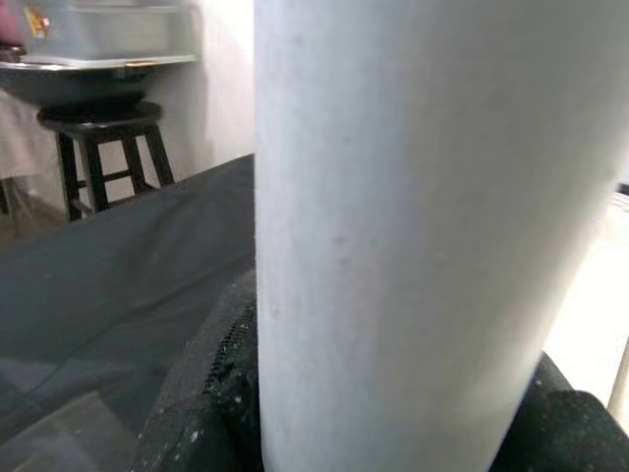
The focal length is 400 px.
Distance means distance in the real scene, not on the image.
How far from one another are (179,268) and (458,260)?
0.977ft

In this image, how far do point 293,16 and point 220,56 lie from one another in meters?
0.902

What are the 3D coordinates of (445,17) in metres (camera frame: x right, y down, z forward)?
(0.012, -0.020, 0.036)

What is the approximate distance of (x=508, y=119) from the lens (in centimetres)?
3.9

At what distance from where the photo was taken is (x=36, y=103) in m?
0.812

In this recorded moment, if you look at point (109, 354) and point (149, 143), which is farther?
point (149, 143)

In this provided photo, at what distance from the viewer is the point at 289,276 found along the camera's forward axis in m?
0.054

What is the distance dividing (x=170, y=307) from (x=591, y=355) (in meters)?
0.265

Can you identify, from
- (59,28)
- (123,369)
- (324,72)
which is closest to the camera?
(324,72)

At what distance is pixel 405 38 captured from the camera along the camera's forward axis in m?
0.037

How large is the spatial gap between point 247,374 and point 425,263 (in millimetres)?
32

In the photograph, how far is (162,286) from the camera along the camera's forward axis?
297 mm

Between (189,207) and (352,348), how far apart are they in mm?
369

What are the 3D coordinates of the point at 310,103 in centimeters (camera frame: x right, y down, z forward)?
(-0.1, -1.4, 4.3)

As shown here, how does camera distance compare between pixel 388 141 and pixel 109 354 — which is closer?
pixel 388 141

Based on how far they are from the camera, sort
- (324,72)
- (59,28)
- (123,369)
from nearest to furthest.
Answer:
1. (324,72)
2. (123,369)
3. (59,28)

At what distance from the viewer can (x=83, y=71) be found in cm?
79.6

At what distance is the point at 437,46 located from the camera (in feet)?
0.121

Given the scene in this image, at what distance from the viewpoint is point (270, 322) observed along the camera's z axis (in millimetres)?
56

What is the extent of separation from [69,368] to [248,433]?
0.228m

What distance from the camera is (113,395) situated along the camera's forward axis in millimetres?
221

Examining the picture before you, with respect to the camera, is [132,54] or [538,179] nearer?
[538,179]

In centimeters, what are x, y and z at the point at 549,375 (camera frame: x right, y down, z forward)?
(3.8, 2.3, 6.4)
